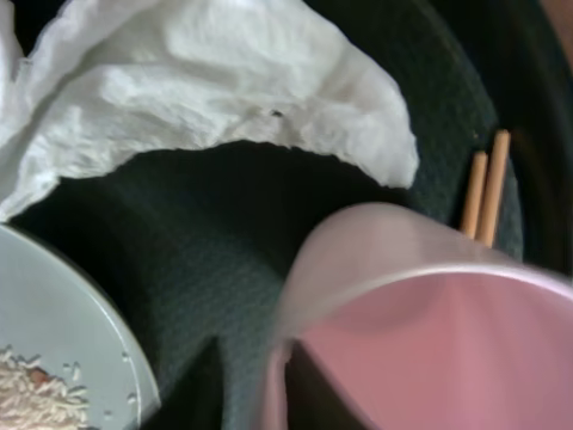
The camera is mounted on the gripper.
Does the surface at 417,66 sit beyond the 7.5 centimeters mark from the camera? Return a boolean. true
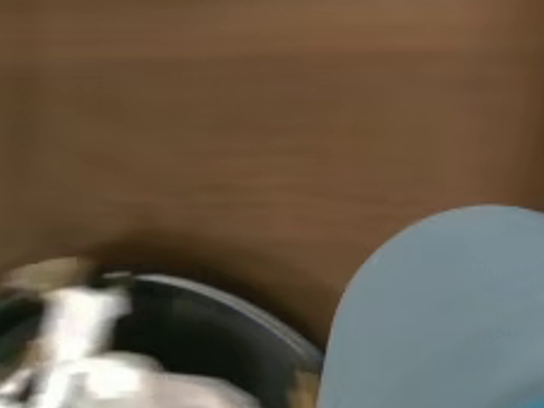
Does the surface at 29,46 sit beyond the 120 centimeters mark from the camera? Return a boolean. false
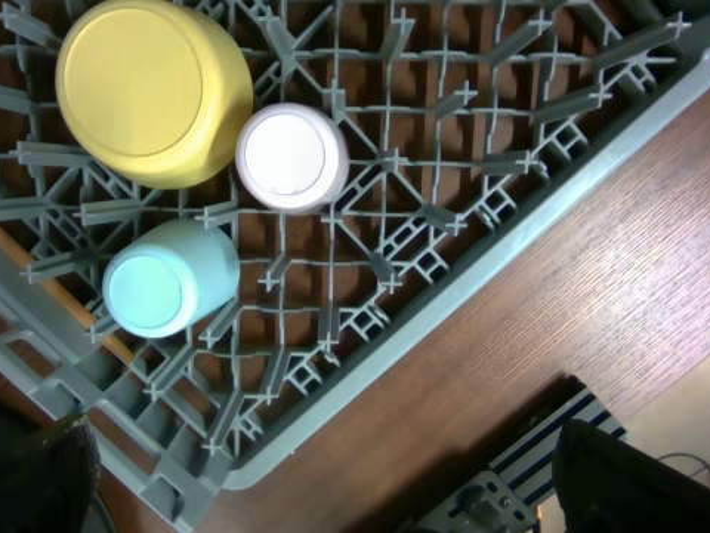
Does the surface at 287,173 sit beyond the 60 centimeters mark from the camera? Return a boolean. false
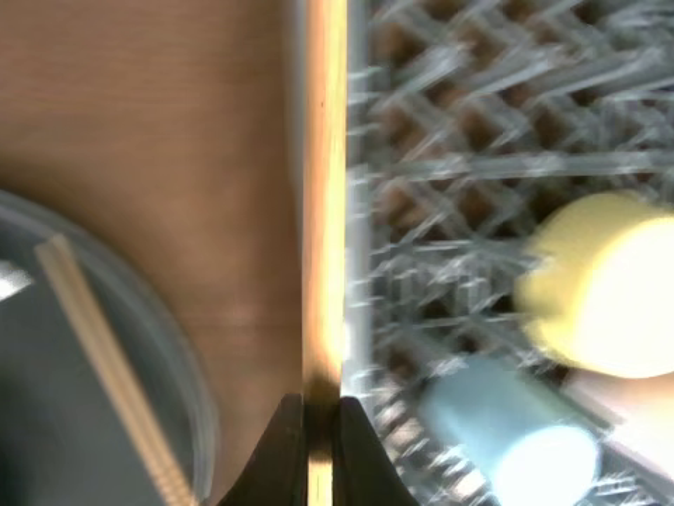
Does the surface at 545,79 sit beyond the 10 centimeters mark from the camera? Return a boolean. true
